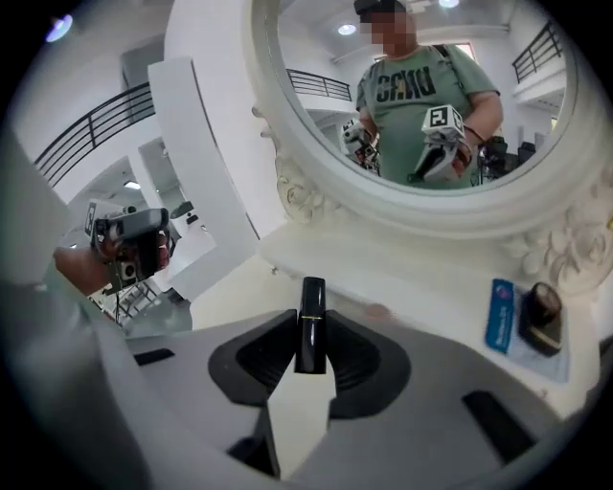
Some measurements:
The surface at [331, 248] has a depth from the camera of 29.2 centimeters.
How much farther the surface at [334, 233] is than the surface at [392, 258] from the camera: 10.4 centimeters.
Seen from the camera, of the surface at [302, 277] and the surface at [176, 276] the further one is the surface at [176, 276].
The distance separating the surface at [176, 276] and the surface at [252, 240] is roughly 50.6 centimeters.
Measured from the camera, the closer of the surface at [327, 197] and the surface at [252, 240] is the surface at [327, 197].
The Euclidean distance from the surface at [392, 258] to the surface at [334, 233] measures 14.0 centimeters.
